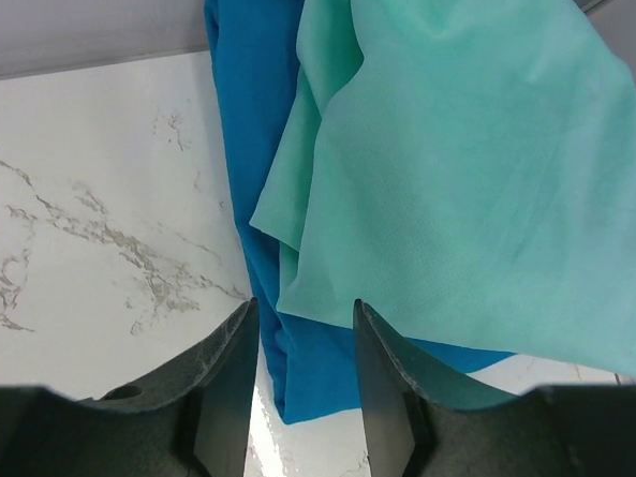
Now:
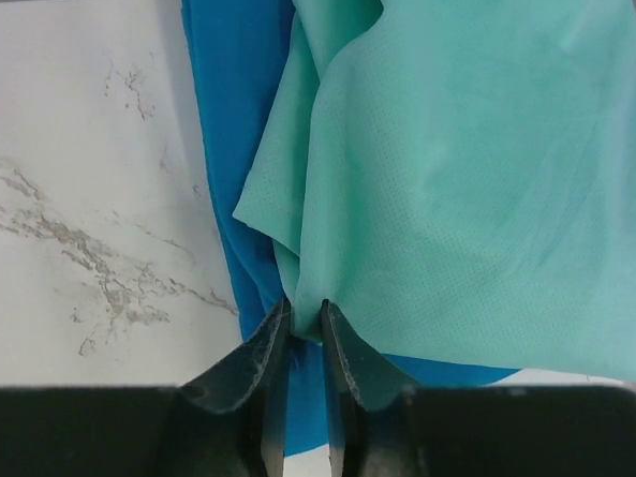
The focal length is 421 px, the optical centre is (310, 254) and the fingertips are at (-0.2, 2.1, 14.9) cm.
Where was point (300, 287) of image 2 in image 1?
[297, 282]
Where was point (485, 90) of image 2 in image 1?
[462, 117]
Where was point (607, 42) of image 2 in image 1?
[570, 75]
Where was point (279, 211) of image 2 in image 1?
[285, 219]
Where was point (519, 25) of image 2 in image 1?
[487, 64]
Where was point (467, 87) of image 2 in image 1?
[447, 115]
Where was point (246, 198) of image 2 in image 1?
[259, 210]
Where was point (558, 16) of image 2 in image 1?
[524, 56]
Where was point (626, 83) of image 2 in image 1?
[590, 109]
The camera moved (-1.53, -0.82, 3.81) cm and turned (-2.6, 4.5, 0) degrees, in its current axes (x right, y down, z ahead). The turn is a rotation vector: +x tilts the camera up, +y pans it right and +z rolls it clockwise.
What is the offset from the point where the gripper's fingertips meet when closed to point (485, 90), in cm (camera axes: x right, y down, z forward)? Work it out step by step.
Same point in image 1: (462, 117)
Lens distortion: small
With the camera's turn undone = (462, 117) rotated by (2.6, -4.5, 0) degrees = (428, 99)
Parallax in x = 428 − 485 = -57 px
Pixels from centre = 428 − 310 = 118 px
Depth = (focal length × move right − pixels from centre × move ahead) ÷ parallax = (421 × (-1.53) − 118 × 3.81) ÷ (-57) = (-644.13 − 449.58) ÷ (-57) = -1093.71 ÷ (-57) = 19.2 cm
Right of the camera = (x − centre x) × depth ÷ focal length = (485 − 310) × 19.2 ÷ 421 = 8.0 cm
Down from the camera = (y − centre y) × depth ÷ focal length = (90 − 254) × 19.2 ÷ 421 = -7.5 cm
Offset = (right, down, depth) − fingertips = (8.0, -7.5, 19.2) − (-0.2, 2.1, 14.9) = (8.2, -9.6, 4.3) cm
Between the fingers? no
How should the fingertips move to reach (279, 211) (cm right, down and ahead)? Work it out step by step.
Same point in image 1: (285, 219)
Lens distortion: small
With the camera's turn undone = (285, 219) rotated by (2.6, -4.5, 0) degrees = (251, 199)
Parallax in x = 251 − 279 = -28 px
Pixels from centre = 251 − 310 = -59 px
Depth = (focal length × move right − pixels from centre × move ahead) ÷ parallax = (421 × (-1.53) − (-59) × 3.81) ÷ (-28) = (-644.13 − (-224.79)) ÷ (-28) = -419.34 ÷ (-28) = 15.0 cm
Right of the camera = (x − centre x) × depth ÷ focal length = (279 − 310) × 15.0 ÷ 421 = -1.1 cm
Down from the camera = (y − centre y) × depth ÷ focal length = (211 − 254) × 15.0 ÷ 421 = -1.5 cm
Offset = (right, down, depth) − fingertips = (-1.1, -1.5, 15.0) − (-0.2, 2.1, 14.9) = (-0.9, -3.6, 0.1) cm
Between the fingers? no
